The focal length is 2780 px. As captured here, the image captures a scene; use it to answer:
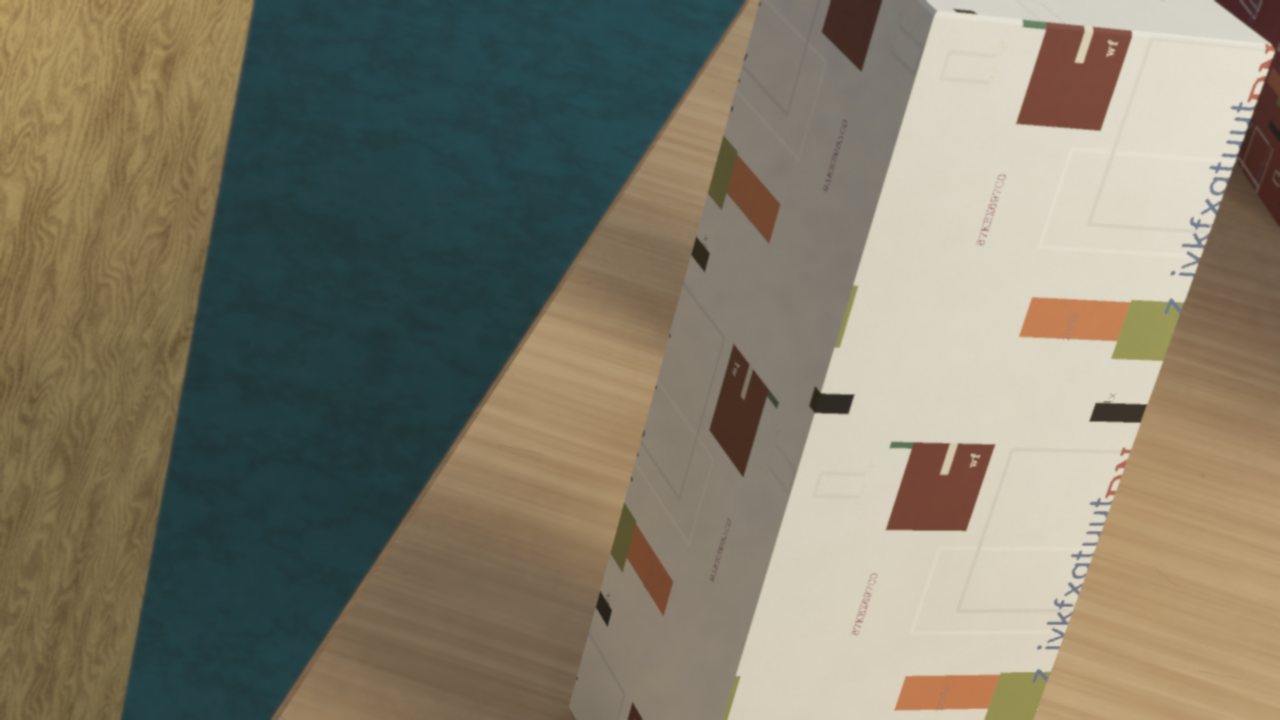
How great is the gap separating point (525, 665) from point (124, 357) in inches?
24.99

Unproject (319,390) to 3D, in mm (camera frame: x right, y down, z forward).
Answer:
(-287, 27, 2488)

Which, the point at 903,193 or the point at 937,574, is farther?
the point at 937,574

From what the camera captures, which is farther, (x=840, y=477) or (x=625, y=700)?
(x=625, y=700)

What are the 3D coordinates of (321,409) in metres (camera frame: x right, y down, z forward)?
(-0.282, 0.044, 2.457)

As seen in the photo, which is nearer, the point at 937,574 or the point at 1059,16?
the point at 1059,16

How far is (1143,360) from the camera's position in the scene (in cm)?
55.2

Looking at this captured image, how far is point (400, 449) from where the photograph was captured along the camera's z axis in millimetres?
2427

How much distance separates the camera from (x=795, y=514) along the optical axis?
1.773 feet

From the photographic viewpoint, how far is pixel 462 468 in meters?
0.720

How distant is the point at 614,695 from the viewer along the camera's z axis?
0.609 m

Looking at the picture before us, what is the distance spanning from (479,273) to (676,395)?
2.205m

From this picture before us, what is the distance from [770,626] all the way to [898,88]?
11.5 cm

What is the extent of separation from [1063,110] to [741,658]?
127 mm

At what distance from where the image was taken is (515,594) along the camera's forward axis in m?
0.671

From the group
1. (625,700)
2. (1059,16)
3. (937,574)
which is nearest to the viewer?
(1059,16)

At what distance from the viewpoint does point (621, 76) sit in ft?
11.060

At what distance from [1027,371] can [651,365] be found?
0.266 meters

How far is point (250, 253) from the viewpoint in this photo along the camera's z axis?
270.0 centimetres

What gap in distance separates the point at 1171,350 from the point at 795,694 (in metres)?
0.369

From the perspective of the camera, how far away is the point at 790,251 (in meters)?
0.541

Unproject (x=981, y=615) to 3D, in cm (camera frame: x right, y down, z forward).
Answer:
(7.0, 5.3, 57.2)

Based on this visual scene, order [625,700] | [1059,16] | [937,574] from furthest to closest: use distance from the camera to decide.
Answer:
[625,700], [937,574], [1059,16]
